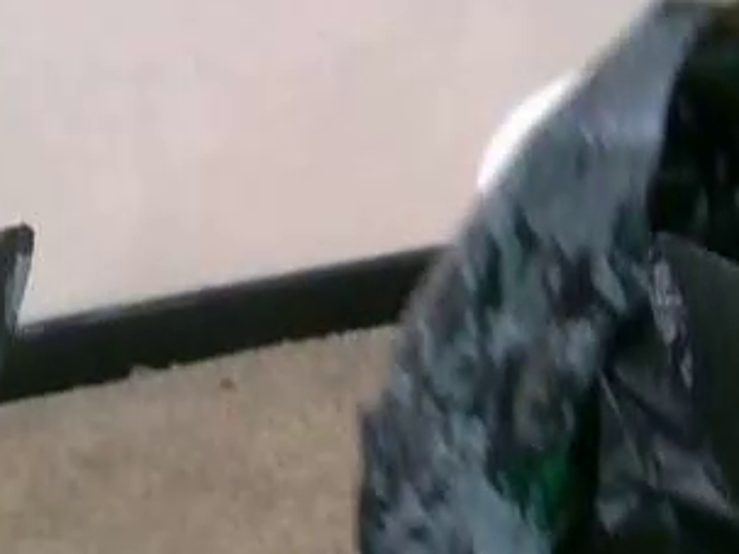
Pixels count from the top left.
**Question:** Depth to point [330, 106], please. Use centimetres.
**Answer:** 61.6 centimetres

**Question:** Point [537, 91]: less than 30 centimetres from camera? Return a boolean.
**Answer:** false

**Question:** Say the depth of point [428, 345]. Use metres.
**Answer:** 0.187 metres

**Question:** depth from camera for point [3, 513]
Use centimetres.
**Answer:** 54.8 centimetres

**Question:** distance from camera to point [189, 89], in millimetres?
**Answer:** 578 millimetres

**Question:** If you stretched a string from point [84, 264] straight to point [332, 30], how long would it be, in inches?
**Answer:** 9.4 inches

